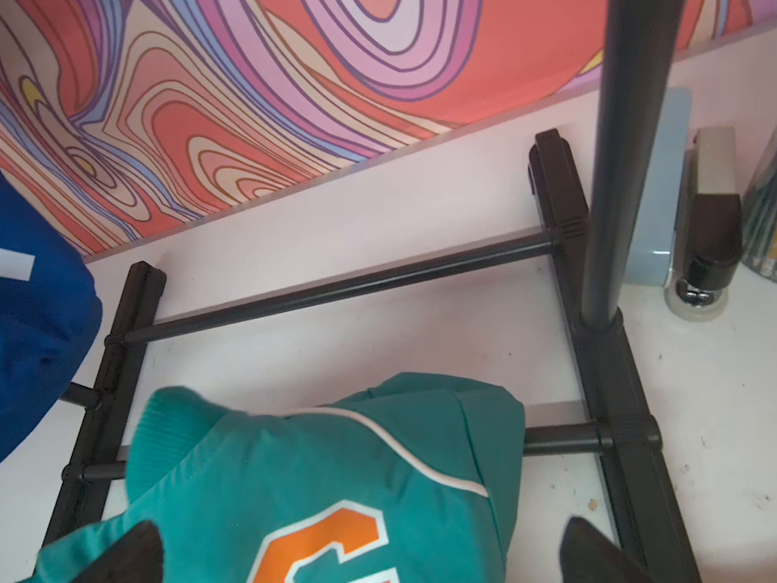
Input: In this picture, how far from the camera is the stapler at (711, 206)?
1. 5.4 in
2. 11.8 in
3. 25.4 in
Output: 2
Input: Sideways and up-down adjustment to point the claw at the stapler at (711, 206)?
1. left 9.8 in and up 0.6 in
2. right 9.8 in and up 0.6 in
Output: 2
